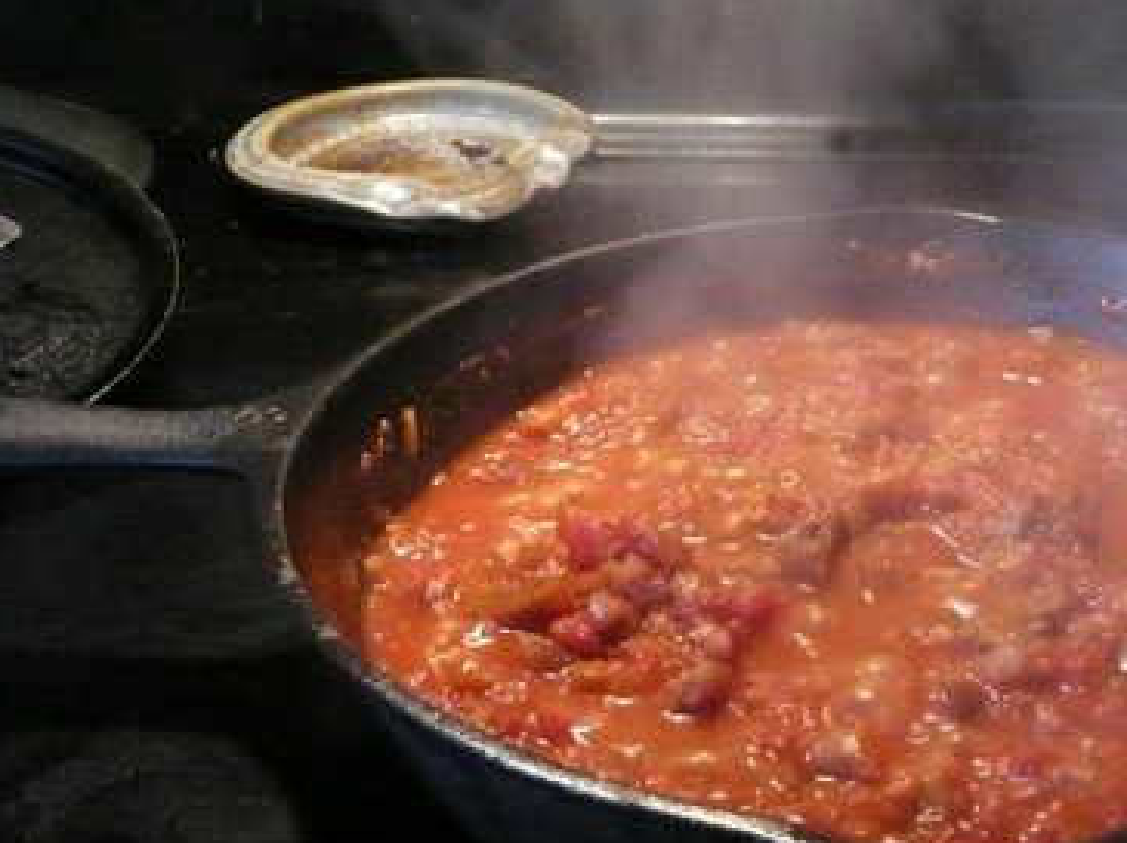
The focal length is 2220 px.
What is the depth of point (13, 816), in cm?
49.9
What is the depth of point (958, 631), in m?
0.55
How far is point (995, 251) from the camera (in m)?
0.67
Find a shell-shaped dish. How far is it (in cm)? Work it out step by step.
Pixel: (415, 149)
Opposite edges: (226, 159), (591, 143)
Apparent size = √((591 - 226)² + (159 - 143)²) = 365 px
Actual size ≈ 12.9 cm
Distance from the camera = focal length · actual size / apparent size = 2220 · 12.9 / 365 = 78.5 cm
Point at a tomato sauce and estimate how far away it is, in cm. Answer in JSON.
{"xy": [893, 591], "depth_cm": 56.7}
